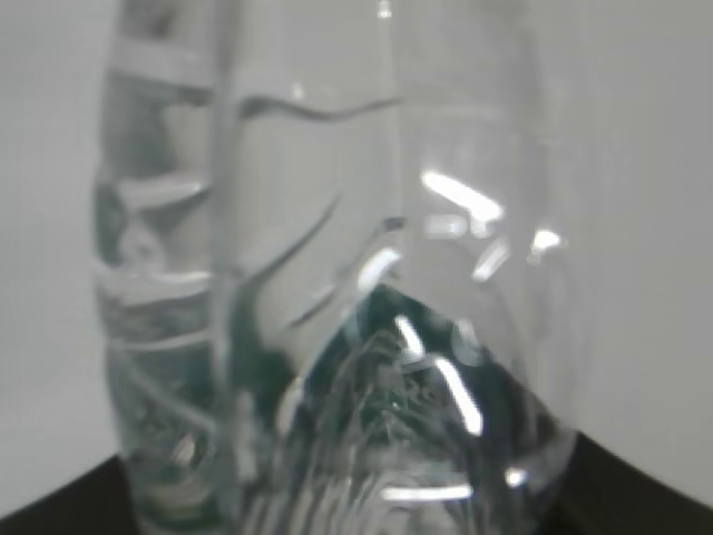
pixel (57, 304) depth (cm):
27.7
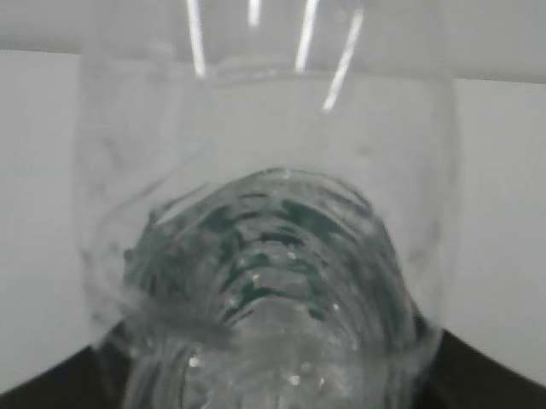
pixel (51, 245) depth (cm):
20.6
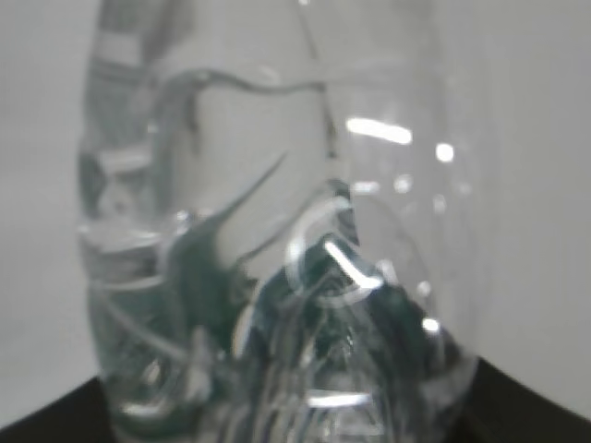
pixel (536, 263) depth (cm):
29.8
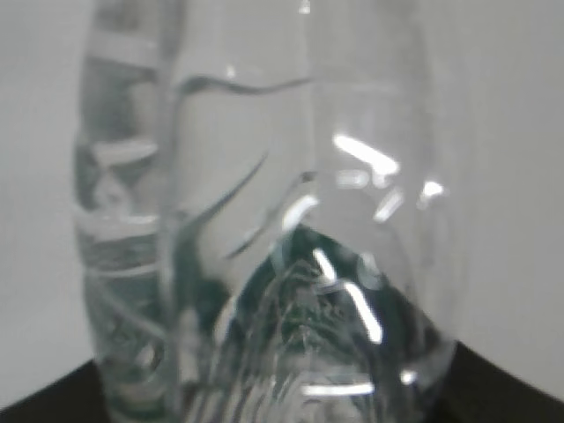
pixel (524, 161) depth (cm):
32.5
